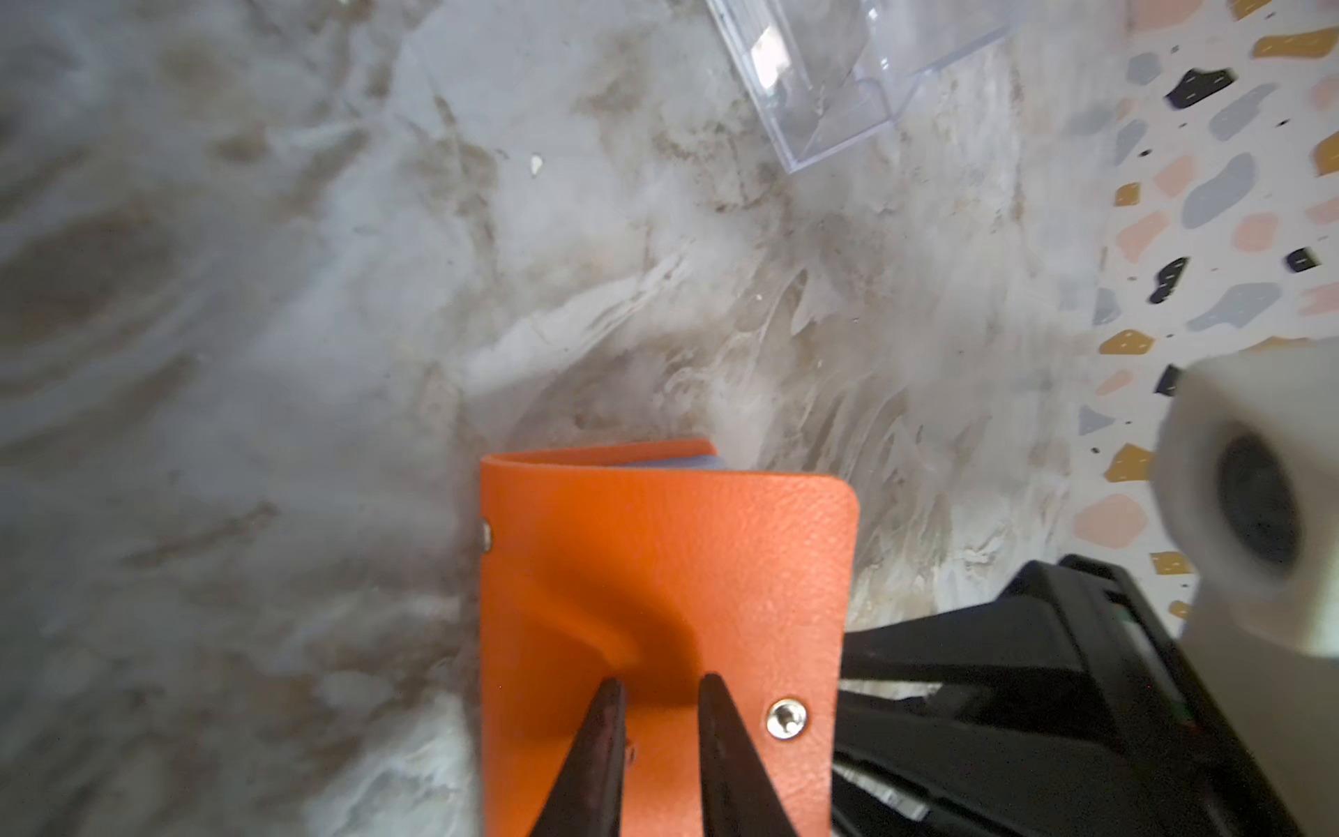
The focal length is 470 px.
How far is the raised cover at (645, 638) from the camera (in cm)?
9.6
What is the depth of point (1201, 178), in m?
0.464
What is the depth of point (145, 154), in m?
0.065
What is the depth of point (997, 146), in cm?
26.2
